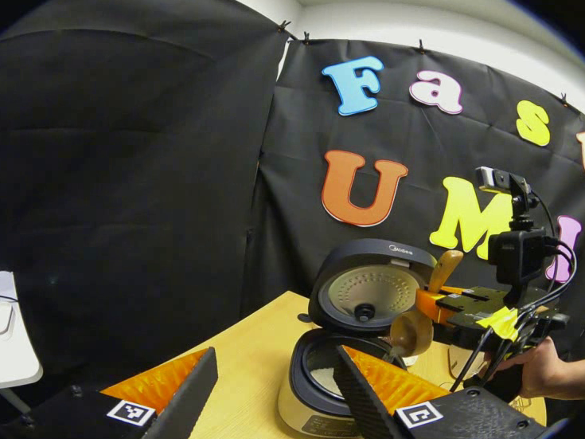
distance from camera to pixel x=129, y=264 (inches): 25.0
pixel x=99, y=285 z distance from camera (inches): 21.7
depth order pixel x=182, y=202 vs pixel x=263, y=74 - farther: pixel x=263, y=74
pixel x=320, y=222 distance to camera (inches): 37.5
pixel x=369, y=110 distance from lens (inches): 35.1
